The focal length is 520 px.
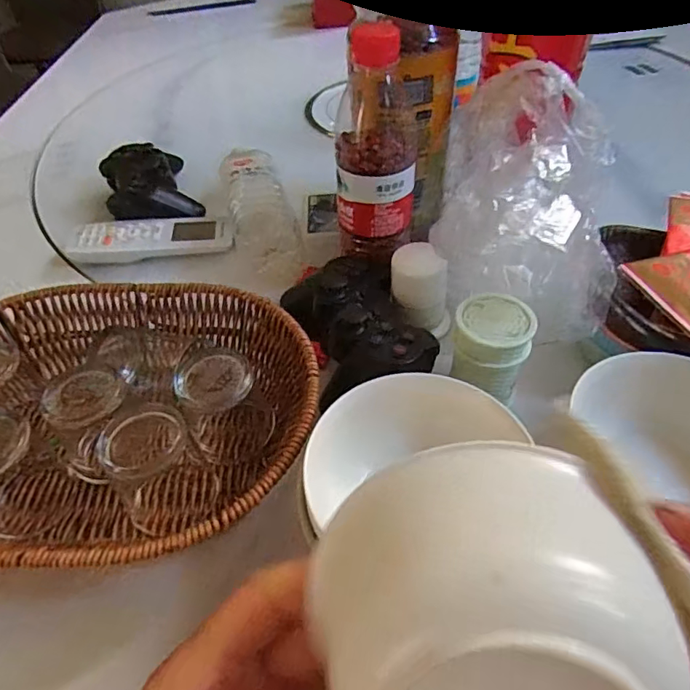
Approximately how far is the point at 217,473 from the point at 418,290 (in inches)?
7.71

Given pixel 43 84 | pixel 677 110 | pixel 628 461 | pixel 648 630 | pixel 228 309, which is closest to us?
pixel 648 630

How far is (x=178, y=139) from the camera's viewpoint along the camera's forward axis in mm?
746

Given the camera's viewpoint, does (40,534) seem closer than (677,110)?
Yes

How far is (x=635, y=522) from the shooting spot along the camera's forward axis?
0.441 feet

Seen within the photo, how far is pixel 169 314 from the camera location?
1.268 feet

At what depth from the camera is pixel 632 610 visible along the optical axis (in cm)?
12.3

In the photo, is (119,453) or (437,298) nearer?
(119,453)

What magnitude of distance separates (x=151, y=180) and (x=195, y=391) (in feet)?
1.11

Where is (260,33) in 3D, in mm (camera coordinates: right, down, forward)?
(-186, -684, 1132)

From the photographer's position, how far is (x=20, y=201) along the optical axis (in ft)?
2.17

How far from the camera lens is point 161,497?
323mm

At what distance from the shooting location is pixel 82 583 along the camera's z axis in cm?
31.7

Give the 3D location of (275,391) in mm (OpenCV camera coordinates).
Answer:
(-48, 32, 354)

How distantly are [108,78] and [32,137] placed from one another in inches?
11.61

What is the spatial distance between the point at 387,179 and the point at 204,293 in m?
0.16

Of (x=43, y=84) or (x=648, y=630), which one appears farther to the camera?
(x=43, y=84)

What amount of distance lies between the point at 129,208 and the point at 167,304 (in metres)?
0.22

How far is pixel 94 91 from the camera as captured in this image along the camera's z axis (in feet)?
3.02

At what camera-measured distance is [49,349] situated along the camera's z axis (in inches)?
15.49

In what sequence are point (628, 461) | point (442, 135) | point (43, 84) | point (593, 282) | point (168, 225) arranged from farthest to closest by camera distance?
1. point (43, 84)
2. point (168, 225)
3. point (442, 135)
4. point (593, 282)
5. point (628, 461)

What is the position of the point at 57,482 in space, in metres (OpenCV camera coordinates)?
(-0.184, 0.088, 0.330)

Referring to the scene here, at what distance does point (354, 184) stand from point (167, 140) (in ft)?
1.53
